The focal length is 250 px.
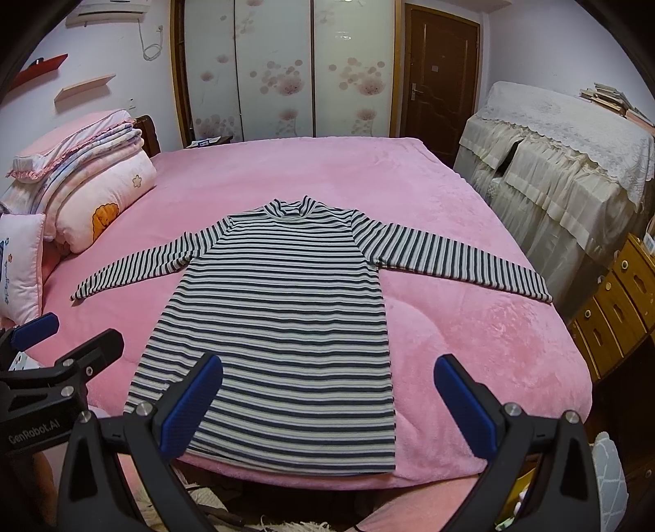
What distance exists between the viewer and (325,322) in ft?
1.435

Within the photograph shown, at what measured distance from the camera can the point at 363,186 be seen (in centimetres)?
88.1

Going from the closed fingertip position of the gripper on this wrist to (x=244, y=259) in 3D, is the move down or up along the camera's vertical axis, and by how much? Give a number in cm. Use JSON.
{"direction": "up", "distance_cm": 8.7}

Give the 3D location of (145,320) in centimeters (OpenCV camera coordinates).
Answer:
(-40.0, 8.6, 43.5)

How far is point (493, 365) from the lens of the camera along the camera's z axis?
1.183ft

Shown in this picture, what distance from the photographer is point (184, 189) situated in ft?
3.207

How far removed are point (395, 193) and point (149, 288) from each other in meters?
0.822

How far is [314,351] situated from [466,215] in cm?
66.0

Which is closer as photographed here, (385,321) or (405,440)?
(405,440)

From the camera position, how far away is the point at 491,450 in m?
0.059

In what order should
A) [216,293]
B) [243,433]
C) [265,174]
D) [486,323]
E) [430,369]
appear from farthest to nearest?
[265,174], [216,293], [486,323], [430,369], [243,433]

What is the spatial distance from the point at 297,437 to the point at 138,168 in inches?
52.36

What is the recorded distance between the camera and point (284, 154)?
50.29 inches

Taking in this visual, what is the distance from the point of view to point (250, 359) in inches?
15.15

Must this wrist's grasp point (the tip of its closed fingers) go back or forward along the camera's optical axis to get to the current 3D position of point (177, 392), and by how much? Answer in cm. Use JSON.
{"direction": "back", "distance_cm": 4.9}

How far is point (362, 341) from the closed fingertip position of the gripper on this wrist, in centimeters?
29.0

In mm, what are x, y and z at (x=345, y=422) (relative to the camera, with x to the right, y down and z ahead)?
(23, 198, 313)

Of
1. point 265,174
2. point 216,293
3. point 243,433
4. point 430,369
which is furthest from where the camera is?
point 265,174

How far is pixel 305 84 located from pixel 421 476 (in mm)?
2716

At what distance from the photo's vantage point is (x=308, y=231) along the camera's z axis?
2.125 ft

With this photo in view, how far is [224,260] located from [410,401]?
1.636 ft

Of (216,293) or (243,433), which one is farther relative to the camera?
(216,293)

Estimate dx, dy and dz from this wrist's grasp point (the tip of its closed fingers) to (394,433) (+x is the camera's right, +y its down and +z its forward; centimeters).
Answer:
(9.2, 18.0, 17.2)

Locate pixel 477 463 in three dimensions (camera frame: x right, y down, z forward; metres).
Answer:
(0.229, 0.282, 0.259)

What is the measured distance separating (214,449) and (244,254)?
433 millimetres

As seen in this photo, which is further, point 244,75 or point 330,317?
point 244,75

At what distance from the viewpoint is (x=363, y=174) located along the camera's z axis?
979mm
